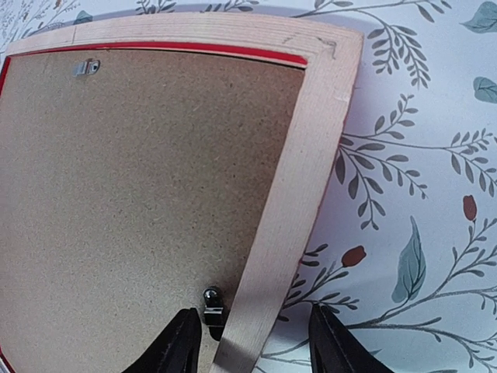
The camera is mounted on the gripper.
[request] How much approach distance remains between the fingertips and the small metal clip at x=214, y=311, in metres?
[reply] 0.006 m
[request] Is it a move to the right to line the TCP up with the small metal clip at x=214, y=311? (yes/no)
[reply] no
